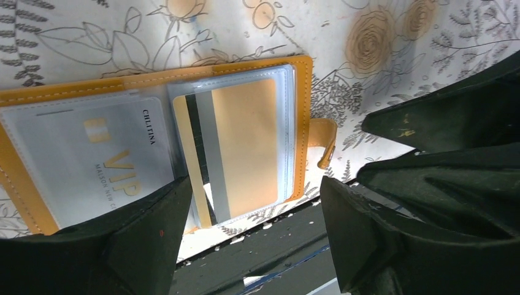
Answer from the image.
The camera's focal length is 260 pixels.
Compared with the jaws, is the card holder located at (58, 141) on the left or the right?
Left.
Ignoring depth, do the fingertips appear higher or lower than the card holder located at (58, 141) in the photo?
Lower.
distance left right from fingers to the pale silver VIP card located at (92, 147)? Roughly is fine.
Left 0.07 meters.
